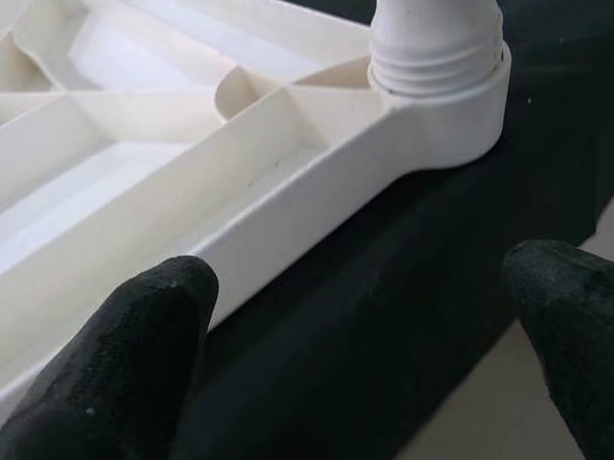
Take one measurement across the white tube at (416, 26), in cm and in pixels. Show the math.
True span ≈ 3.8 cm
Endpoints: (371, 37), (497, 7)
Span in pixels = √((497 - 371)² + (37 - 7)²) = 130 px
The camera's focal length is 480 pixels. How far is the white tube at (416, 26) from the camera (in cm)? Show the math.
Depth = focal length × true span / span in pixels = 480 × 3.8 / 130 = 14.0 cm
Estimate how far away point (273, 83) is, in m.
0.178
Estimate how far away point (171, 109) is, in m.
0.195
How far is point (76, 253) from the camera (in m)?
0.147
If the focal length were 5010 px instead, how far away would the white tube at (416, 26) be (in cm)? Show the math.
Depth = focal length × true span / span in pixels = 5010 × 3.8 / 130 = 146.4 cm
